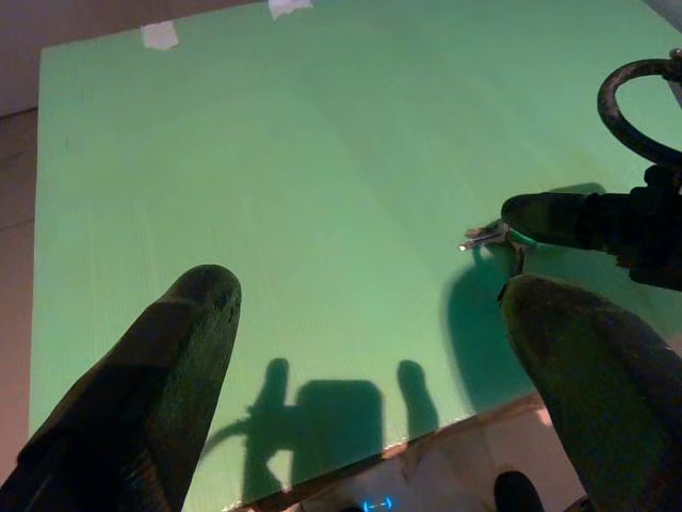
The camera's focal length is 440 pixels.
Query: For this image, is point (385, 116) less than 0.2 m away from the camera?
Result: No
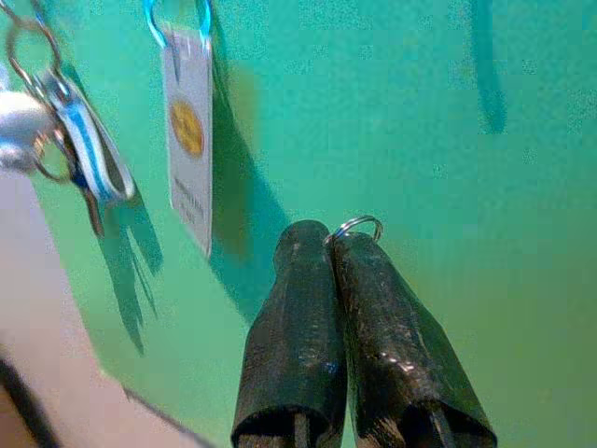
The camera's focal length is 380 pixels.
Query: For this image, is point (143, 221) less than 0.25 m away from the camera?
Result: Yes
